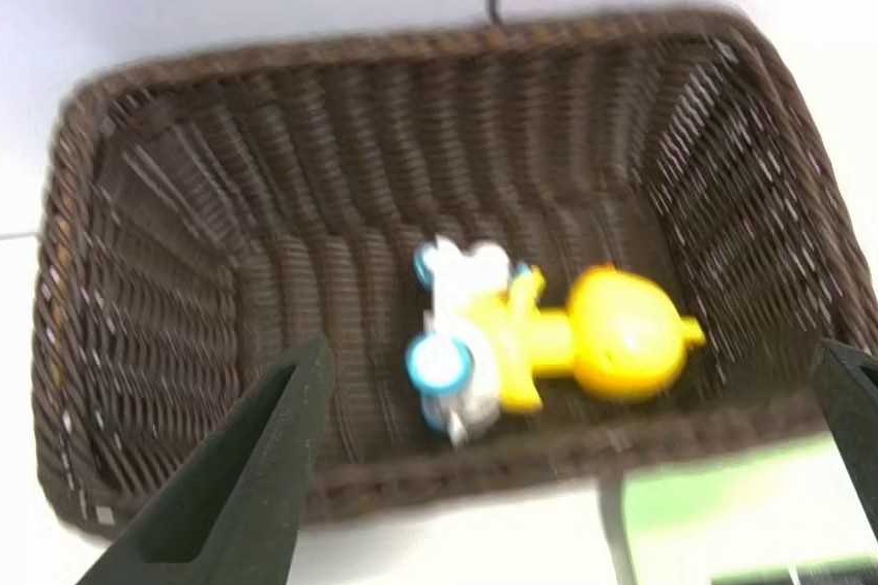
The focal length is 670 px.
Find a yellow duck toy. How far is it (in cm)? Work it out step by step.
Location: (613, 340)
Edges: (578, 279), (592, 395)
Size in pixels = √((592 − 578)² + (395 − 279)²) = 117 px
Actual size ≈ 5.1 cm
Distance from the camera = focal length × actual size / size in pixels = 670 × 5.1 / 117 = 29.2 cm
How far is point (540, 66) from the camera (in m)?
0.296
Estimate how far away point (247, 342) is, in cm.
33.0
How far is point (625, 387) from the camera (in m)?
0.285
